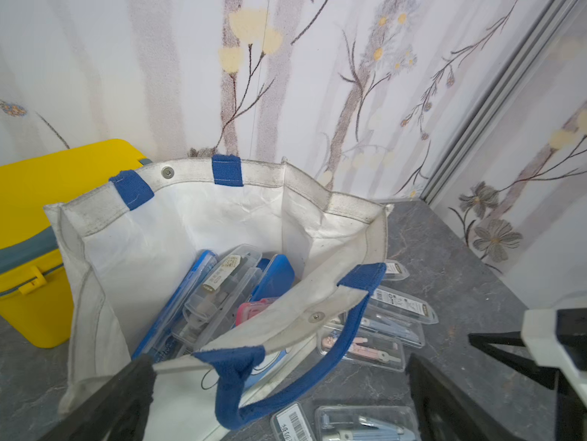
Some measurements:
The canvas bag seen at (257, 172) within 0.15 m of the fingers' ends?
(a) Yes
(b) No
b
